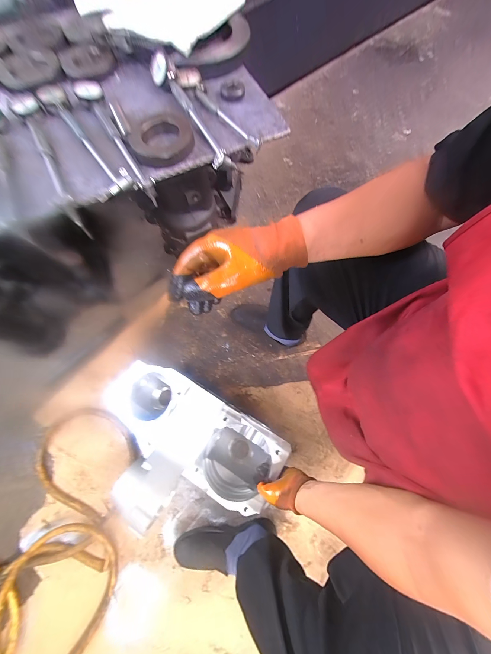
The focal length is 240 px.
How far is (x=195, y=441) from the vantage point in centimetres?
60.0

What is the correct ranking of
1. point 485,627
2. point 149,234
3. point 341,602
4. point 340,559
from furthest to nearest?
point 149,234
point 340,559
point 341,602
point 485,627

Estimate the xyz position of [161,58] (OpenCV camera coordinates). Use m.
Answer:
(-0.174, -0.555, 0.492)

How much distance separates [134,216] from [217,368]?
766 mm

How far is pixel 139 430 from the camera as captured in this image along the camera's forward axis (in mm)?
592

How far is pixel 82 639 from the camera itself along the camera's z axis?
1.906ft

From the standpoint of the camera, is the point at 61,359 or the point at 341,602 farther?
the point at 61,359

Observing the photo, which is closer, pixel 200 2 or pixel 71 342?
pixel 200 2

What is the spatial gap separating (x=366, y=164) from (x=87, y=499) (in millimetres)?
1623

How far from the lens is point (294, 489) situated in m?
0.47

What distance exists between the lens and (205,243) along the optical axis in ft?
0.91

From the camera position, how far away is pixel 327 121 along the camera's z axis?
1.17 metres

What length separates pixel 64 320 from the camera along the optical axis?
77.2cm

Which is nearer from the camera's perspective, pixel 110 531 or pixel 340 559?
pixel 340 559

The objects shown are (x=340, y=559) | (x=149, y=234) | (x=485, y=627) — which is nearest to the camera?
(x=485, y=627)

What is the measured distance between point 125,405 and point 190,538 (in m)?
0.36

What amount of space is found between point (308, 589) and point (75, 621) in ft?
2.08

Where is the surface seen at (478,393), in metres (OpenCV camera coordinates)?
(0.207, 0.059, 0.211)

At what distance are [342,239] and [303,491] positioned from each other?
453 millimetres

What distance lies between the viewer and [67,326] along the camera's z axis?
2.573 feet

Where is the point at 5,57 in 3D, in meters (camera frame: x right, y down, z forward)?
(-0.560, -0.631, 0.556)

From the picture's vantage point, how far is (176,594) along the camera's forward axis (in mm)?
596

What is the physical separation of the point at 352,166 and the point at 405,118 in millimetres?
435
